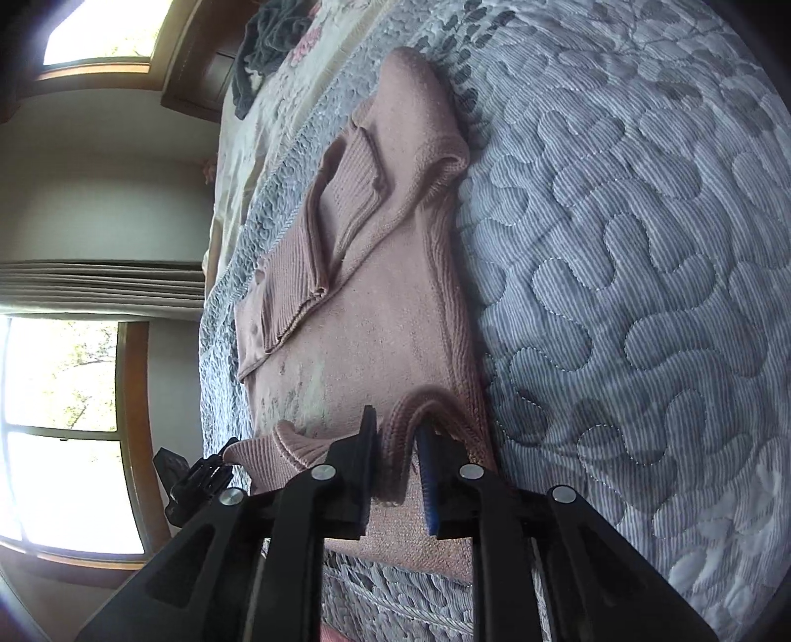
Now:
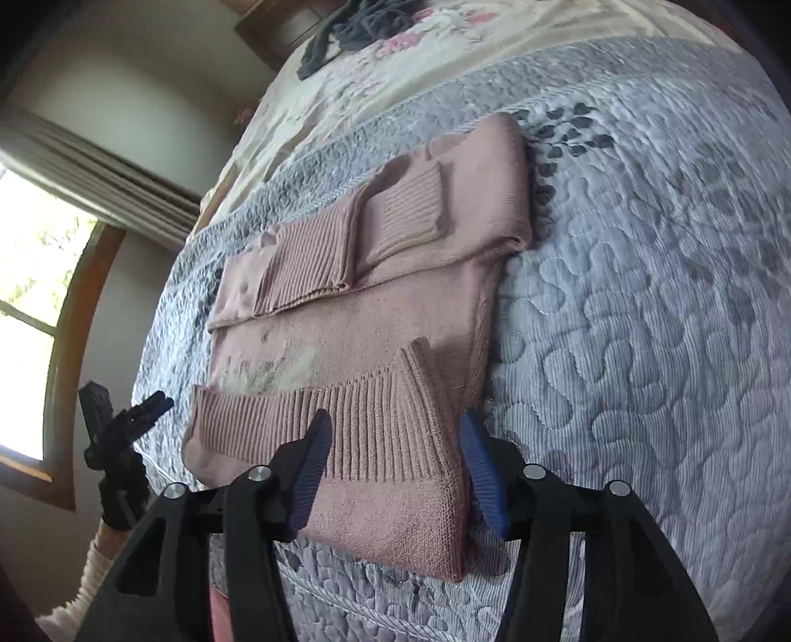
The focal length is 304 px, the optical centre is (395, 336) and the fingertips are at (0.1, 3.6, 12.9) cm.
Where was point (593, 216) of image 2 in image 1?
[524, 91]
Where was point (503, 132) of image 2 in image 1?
[402, 64]
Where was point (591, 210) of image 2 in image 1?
[519, 87]
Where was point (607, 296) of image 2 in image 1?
[576, 167]
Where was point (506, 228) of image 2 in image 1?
[431, 152]
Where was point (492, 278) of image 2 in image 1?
[442, 213]
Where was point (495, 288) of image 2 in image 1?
[448, 222]
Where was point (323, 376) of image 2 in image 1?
[333, 388]
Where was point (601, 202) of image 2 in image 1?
[527, 73]
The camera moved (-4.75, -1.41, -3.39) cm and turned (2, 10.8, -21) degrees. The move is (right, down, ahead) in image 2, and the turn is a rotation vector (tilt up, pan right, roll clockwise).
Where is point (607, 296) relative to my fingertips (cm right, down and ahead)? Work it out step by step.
Same point in image 1: (576, 167)
Lens distortion: large, but it mostly cancels out here
With the camera's turn undone = (576, 167) rotated by (-2, -10.8, 21) degrees = (544, 254)
Disparity in x = 544 - 607 = -63 px
Pixels from centre = 544 - 395 = 149 px
Depth = (focal length · move right - pixels from centre · move ahead) / disparity = (304 · (-4.75) - 149 · (-3.39)) / (-63) = (-1444 - (-505.11)) / (-63) = -938.89 / (-63) = 14.9 cm
Right of the camera ≈ 12.7 cm
Down from the camera ≈ -2.4 cm
From the fingertips = (right, down, depth) - fingertips = (12.7, -2.4, 14.9) - (0.1, 3.6, 12.9) = (12.6, -6.0, 2.0) cm
Between the fingers? no
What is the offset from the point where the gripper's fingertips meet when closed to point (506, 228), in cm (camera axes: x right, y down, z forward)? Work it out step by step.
Same point in image 1: (431, 152)
Lens distortion: large, but it mostly cancels out here
With the camera's turn undone = (431, 152) rotated by (-2, -10.8, 21) degrees = (434, 184)
Disparity in x = 434 - 506 = -72 px
Pixels from centre = 434 - 395 = 39 px
Depth = (focal length · move right - pixels from centre · move ahead) / disparity = (304 · (-4.75) - 39 · (-3.39)) / (-72) = (-1444 - (-132.21)) / (-72) = -1311.79 / (-72) = 18.2 cm
Right of the camera ≈ 7.3 cm
Down from the camera ≈ -7.1 cm
From the fingertips = (right, down, depth) - fingertips = (7.3, -7.1, 18.2) - (0.1, 3.6, 12.9) = (7.2, -10.7, 5.3) cm
Between the fingers? no
